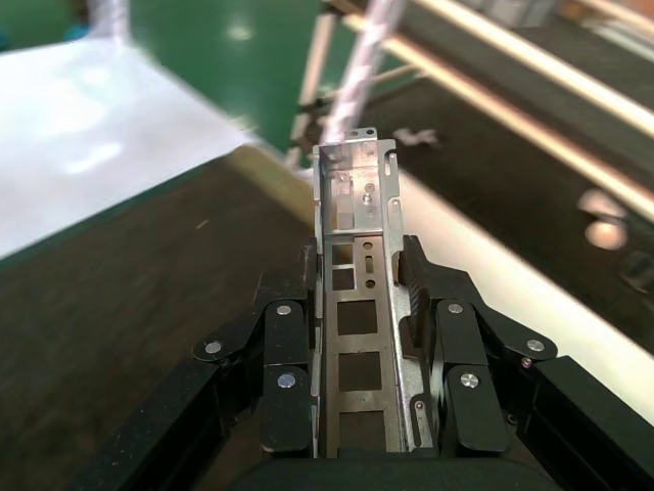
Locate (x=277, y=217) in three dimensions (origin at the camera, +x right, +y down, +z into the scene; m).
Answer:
(-0.047, -0.027, 0.428)

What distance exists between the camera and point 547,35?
41.17 inches

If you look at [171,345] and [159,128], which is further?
[159,128]

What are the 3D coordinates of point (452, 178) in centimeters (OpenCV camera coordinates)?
(34.1, -18.2, 120.8)

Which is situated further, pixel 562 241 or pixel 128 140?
pixel 562 241

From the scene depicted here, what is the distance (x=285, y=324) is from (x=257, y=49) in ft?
5.33

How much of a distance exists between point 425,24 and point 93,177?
78.0 cm

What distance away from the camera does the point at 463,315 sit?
0.11m

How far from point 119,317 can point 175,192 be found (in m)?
0.14

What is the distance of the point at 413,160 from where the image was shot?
3.947ft

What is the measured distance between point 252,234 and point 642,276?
4.096 feet

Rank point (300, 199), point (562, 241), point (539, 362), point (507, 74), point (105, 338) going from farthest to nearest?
point (562, 241) > point (507, 74) > point (300, 199) > point (105, 338) > point (539, 362)

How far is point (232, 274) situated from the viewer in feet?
1.24

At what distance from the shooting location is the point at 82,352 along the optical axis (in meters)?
0.31

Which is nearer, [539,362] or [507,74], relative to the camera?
[539,362]

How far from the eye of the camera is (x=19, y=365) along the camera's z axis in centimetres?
29.8

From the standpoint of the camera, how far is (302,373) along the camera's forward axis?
0.10 meters

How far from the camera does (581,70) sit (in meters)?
0.95

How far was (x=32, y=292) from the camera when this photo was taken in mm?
331

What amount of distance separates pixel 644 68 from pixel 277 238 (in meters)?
1.17

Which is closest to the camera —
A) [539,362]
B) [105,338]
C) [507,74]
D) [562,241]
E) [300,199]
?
[539,362]

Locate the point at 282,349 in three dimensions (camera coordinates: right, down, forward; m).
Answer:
(-0.010, 0.024, 0.104)

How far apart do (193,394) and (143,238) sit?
0.32 m
